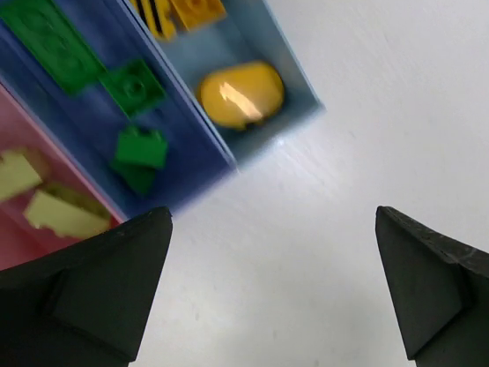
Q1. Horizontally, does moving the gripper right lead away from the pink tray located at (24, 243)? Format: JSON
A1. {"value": true}

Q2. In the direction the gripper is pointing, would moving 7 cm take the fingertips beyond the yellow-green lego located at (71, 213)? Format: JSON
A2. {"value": true}

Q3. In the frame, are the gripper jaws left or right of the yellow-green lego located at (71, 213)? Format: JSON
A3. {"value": "right"}

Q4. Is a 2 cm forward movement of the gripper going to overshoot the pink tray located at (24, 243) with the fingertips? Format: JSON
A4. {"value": false}

